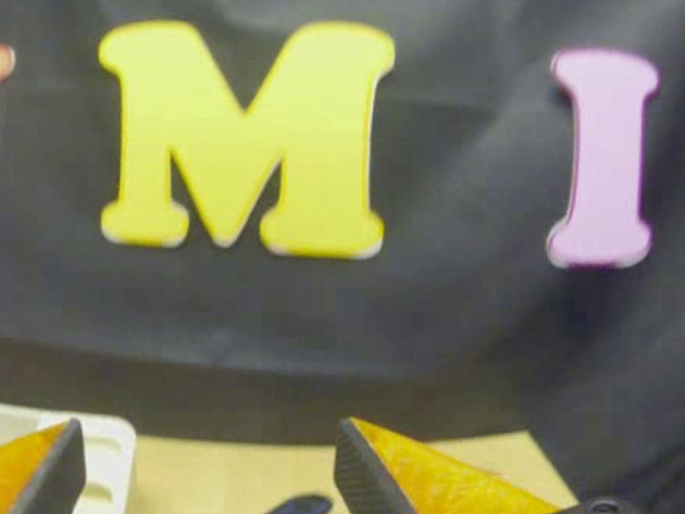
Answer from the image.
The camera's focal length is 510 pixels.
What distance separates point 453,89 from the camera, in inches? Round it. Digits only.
23
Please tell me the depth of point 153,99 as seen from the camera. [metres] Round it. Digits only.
0.57
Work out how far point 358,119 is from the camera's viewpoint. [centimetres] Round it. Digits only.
59
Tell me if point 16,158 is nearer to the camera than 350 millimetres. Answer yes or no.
no
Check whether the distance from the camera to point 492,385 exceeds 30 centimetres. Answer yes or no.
yes
